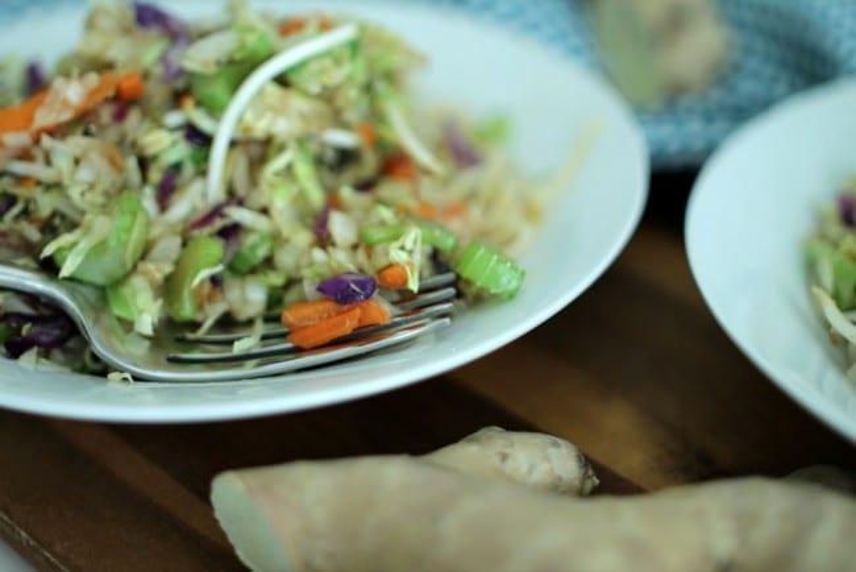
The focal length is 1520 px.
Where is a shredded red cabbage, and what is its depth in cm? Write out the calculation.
Pixel: (348, 287)
Edges: (318, 289), (377, 286)
Size in the image = sqrt((377 - 318)^2 + (289 - 286)^2) = 59 px
True size ≈ 1.2 cm
Distance = focal length * true size / size in the image = 1520 * 1.2 / 59 = 30.9 cm
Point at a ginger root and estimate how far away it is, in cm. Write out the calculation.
Pixel: (520, 460)
Edges: (423, 456), (593, 472)
Size in the image = sqrt((593 - 423)^2 + (472 - 456)^2) = 171 px
True size ≈ 3.0 cm
Distance = focal length * true size / size in the image = 1520 * 3.0 / 171 = 26.7 cm
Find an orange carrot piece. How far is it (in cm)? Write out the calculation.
Pixel: (325, 330)
Edges: (293, 343), (360, 313)
Size in the image = sqrt((360 - 293)^2 + (343 - 313)^2) = 73 px
True size ≈ 1.4 cm
Distance = focal length * true size / size in the image = 1520 * 1.4 / 73 = 29.2 cm
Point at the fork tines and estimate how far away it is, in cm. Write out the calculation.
Pixel: (349, 344)
Edges: (170, 360), (452, 307)
Size in the image = sqrt((452 - 170)^2 + (360 - 307)^2) = 287 px
True size ≈ 5.5 cm
Distance = focal length * true size / size in the image = 1520 * 5.5 / 287 = 29.1 cm
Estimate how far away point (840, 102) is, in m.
0.352
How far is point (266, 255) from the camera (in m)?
0.314
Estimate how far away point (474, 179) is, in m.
0.355
